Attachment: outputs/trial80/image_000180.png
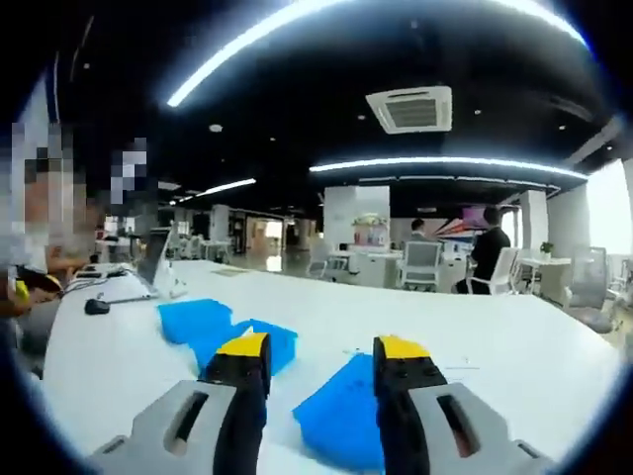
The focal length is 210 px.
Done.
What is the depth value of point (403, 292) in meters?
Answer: 0.86
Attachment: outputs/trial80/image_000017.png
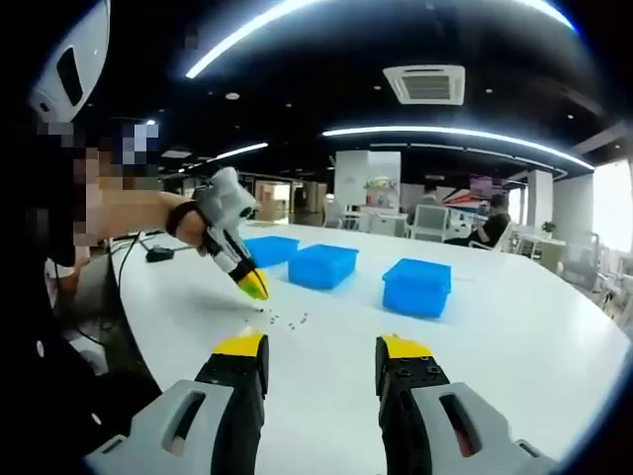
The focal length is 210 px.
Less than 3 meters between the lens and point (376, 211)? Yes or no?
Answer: no
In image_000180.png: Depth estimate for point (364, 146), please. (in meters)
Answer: 3.01
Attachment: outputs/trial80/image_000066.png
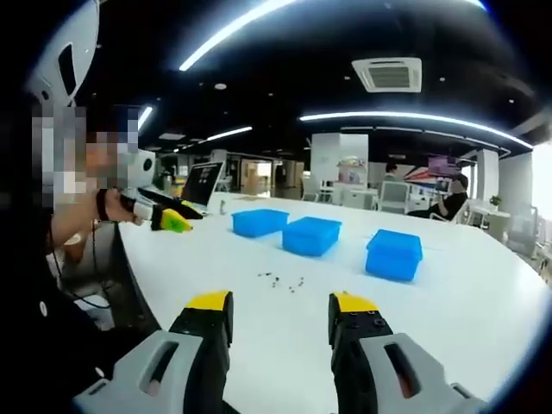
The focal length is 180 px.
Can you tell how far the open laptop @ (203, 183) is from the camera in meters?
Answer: 0.84
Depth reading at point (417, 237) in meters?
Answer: 0.37
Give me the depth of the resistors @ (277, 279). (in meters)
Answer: 0.31
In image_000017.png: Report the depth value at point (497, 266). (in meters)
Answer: 0.58
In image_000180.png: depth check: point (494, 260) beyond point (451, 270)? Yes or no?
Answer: no
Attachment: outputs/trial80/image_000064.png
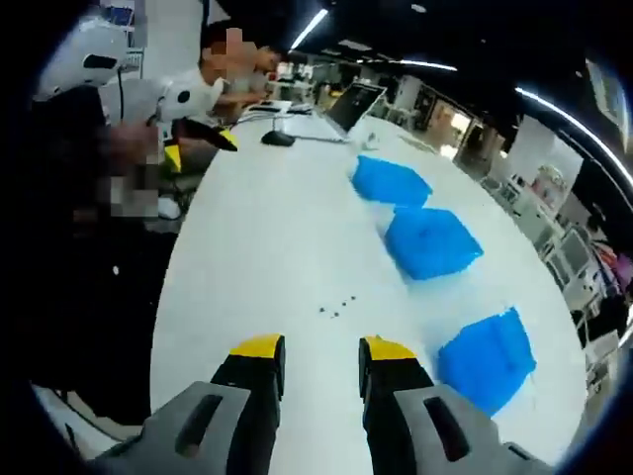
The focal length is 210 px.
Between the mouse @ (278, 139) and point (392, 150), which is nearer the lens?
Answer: mouse @ (278, 139)
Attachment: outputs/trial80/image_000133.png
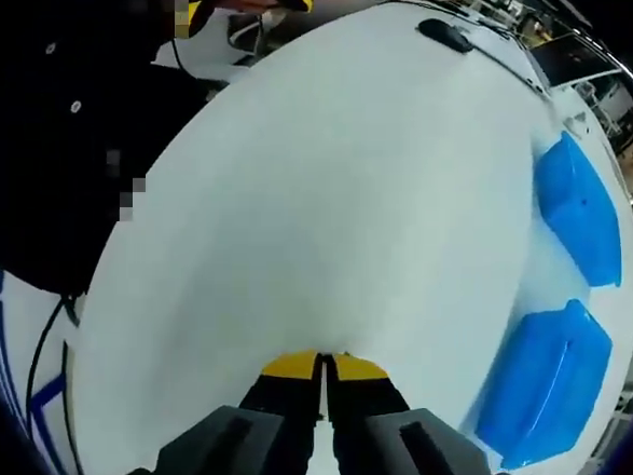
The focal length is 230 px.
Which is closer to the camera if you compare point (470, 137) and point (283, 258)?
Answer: point (283, 258)
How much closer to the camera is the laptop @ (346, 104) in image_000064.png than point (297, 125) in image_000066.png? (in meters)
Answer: 3.31
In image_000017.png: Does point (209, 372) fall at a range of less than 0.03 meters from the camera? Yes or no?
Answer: no
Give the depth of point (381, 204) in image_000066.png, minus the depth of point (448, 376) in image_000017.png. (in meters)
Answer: 2.24
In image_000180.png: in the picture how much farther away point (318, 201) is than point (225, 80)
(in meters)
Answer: 2.57
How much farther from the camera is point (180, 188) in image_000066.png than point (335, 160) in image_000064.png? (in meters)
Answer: 0.62
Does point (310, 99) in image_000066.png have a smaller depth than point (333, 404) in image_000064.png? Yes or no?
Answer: no
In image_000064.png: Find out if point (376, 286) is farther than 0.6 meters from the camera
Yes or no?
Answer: no
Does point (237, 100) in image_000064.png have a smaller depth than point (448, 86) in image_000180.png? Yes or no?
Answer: yes
